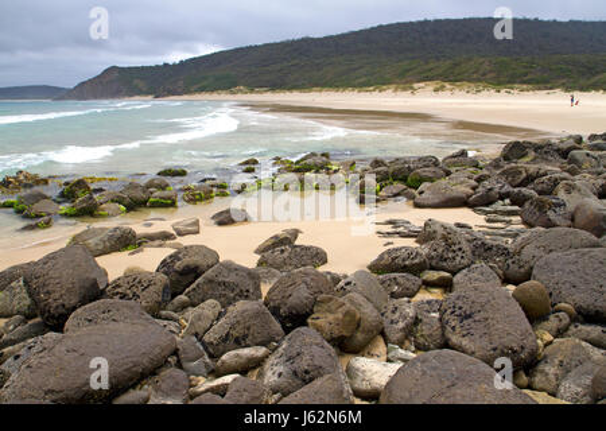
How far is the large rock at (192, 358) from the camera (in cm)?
319.7
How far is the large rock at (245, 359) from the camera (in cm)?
316.4
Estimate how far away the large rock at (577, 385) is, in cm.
282.6
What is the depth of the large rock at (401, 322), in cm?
353.1
